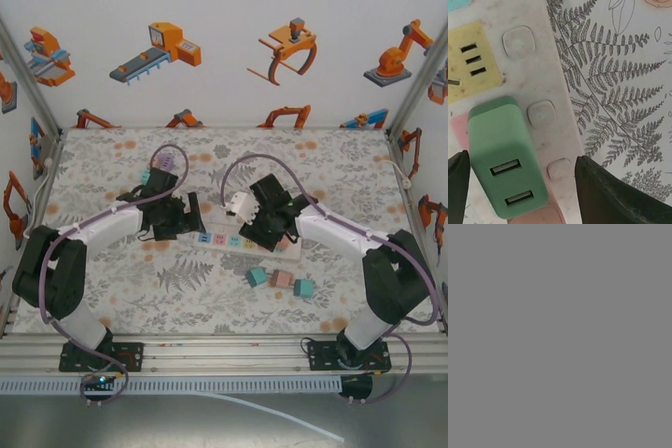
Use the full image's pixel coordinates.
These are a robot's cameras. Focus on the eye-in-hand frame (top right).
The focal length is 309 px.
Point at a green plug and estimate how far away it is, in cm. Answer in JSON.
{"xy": [506, 161], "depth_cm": 12.5}
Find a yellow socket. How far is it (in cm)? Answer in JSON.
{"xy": [457, 63], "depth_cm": 15.1}
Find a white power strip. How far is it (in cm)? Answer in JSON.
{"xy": [489, 8], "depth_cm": 14.3}
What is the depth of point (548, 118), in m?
0.17
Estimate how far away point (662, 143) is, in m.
0.24
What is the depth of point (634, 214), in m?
0.08
